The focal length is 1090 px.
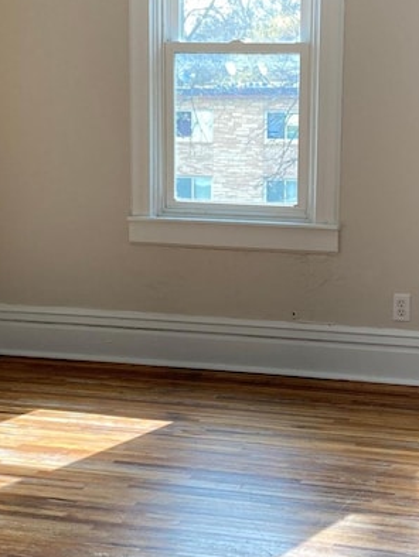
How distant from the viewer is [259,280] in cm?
511

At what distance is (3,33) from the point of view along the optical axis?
525 cm

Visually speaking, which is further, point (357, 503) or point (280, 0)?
point (280, 0)

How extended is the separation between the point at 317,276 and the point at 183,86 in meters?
1.08

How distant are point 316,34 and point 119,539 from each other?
257 centimetres

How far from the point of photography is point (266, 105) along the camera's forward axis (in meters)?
4.99

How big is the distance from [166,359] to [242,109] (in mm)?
1254

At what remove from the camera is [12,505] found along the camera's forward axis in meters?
3.51

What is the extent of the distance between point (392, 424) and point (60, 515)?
153 cm

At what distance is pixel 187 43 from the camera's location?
16.5ft

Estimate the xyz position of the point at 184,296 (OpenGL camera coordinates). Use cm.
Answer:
(-12, -9, -523)

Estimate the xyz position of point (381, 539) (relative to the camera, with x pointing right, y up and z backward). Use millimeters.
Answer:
(515, -782, -3240)

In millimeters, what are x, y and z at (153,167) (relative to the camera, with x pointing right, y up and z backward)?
(-263, 524, -5147)

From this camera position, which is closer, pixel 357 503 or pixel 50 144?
pixel 357 503

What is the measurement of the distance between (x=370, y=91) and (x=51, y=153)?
1566 millimetres

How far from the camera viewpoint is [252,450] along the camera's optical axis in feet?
13.3

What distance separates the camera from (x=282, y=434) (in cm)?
424

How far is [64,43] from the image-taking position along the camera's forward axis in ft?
17.0

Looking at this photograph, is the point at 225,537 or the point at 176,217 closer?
the point at 225,537

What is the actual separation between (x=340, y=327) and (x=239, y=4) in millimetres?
1545

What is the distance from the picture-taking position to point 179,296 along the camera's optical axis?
5235 millimetres
